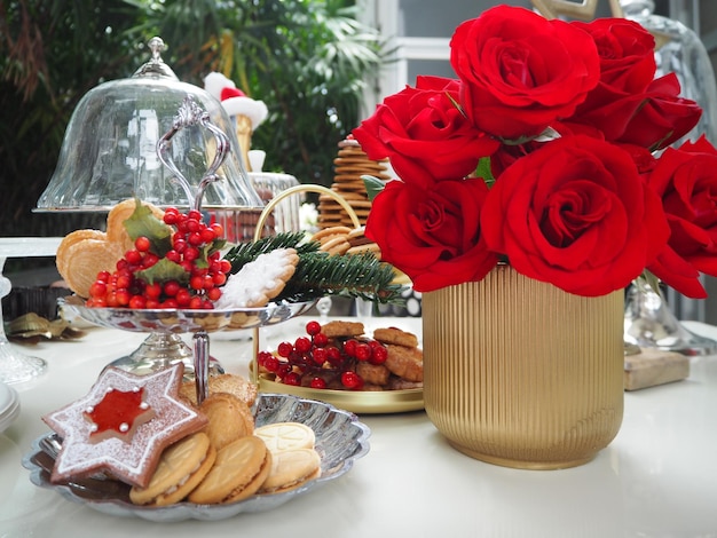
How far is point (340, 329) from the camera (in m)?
0.68
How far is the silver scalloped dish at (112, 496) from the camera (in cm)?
41.1
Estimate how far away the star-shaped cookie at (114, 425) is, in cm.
38.1
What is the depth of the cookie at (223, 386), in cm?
48.9
